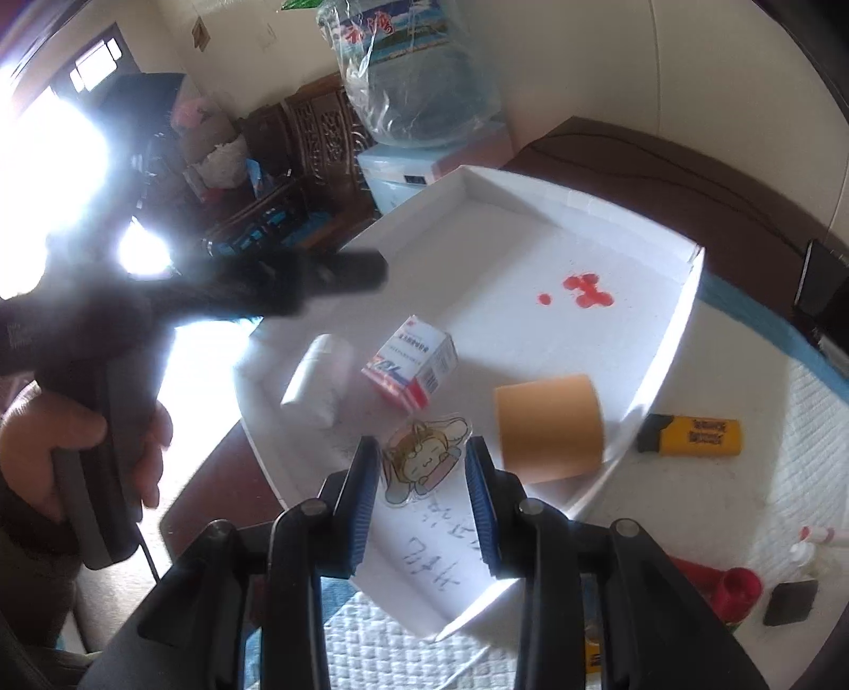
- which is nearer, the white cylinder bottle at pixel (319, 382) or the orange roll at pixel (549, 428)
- The orange roll.
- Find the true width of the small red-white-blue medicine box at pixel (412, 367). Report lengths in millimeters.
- About 41 millimeters.
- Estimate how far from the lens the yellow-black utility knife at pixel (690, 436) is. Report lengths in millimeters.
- About 135 millimeters.
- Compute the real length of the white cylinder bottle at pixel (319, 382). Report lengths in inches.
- About 2.5 inches.
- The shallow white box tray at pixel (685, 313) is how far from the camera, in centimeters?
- About 14.6 centimeters.
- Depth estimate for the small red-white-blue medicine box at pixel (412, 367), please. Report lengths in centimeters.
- About 18.5 centimeters.
